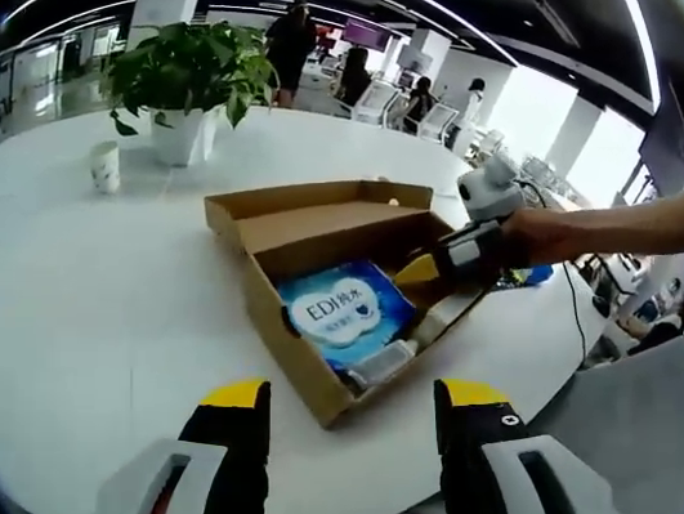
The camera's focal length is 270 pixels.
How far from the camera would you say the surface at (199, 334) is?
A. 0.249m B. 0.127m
A. 0.249m
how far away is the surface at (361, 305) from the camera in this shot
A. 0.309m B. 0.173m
A. 0.309m
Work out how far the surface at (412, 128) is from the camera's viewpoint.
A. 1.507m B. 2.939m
B. 2.939m
